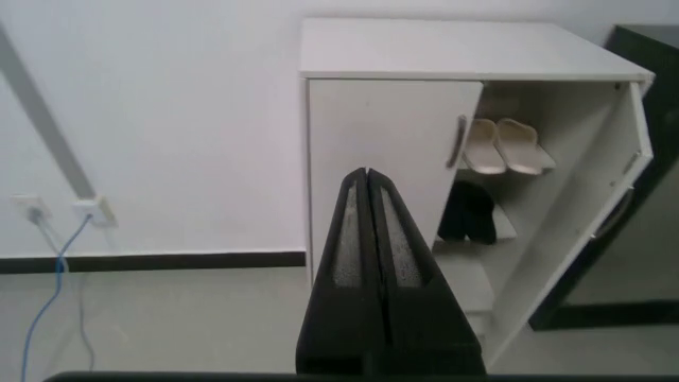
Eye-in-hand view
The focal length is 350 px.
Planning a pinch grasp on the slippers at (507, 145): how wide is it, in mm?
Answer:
That'd be about 78 mm.
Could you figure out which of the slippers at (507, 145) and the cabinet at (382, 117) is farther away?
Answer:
I'd go with the slippers.
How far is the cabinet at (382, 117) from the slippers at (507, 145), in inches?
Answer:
Roughly 12.8 in.
